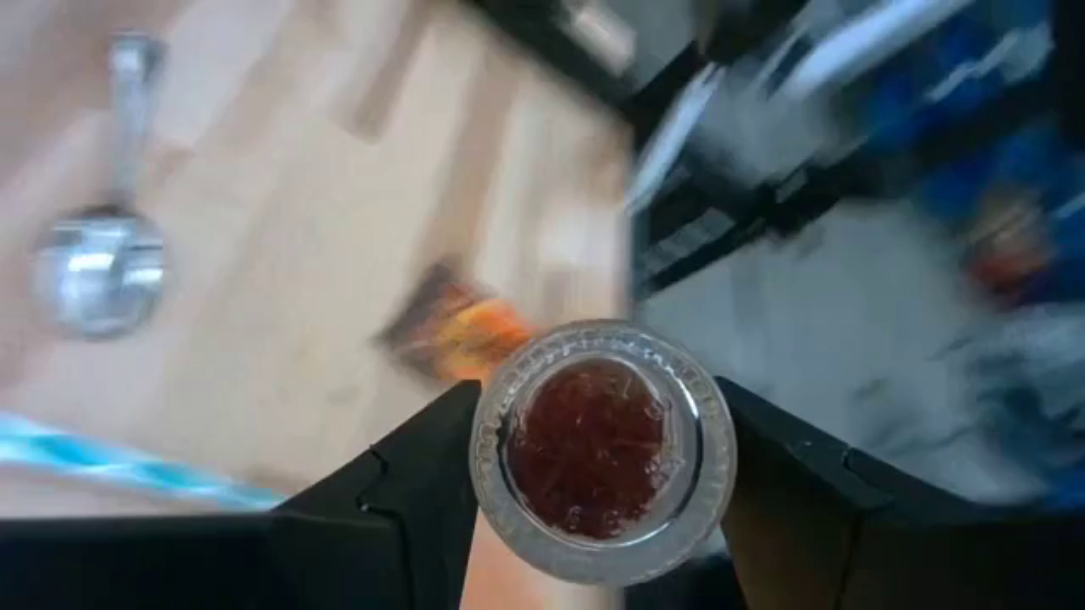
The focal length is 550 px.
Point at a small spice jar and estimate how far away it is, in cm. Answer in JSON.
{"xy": [604, 463], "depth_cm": 8.3}
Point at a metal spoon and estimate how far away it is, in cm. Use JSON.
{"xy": [99, 271], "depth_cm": 24.6}
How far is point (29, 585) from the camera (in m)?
0.036
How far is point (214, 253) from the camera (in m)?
0.282
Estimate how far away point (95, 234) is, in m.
0.252
